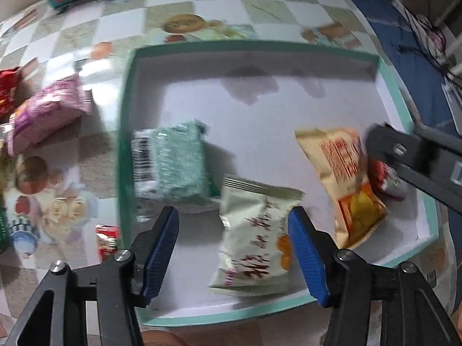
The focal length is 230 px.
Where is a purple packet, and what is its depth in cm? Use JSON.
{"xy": [45, 114], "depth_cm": 15.0}
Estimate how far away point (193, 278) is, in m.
0.156
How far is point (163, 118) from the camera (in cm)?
19.5
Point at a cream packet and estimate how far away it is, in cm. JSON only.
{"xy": [254, 239], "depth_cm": 15.0}
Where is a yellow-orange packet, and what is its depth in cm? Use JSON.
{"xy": [343, 179], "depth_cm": 15.8}
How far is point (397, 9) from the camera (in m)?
0.364
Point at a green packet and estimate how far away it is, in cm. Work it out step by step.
Location: (172, 163)
Endpoints: (133, 167), (205, 161)
Apparent span = sqrt((205 - 133)^2 + (167 - 161)^2) = 72 px
Actual span ≈ 5.1 cm
Depth = focal length * actual span / apparent span = 230 * 5.1 / 72 = 16.3 cm
